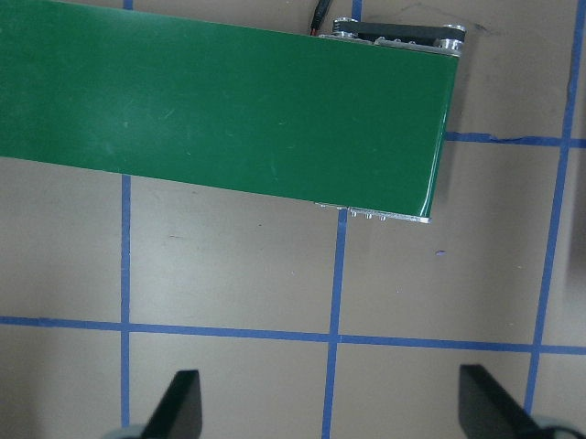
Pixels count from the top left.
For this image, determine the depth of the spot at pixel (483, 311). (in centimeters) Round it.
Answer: 50 cm
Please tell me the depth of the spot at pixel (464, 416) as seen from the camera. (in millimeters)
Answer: 141 mm
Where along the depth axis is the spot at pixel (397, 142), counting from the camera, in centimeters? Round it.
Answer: 40 cm
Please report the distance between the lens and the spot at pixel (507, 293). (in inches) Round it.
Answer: 19 in
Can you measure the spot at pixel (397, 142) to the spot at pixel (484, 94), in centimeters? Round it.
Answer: 14 cm
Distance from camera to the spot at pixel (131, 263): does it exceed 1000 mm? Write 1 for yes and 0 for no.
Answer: 0
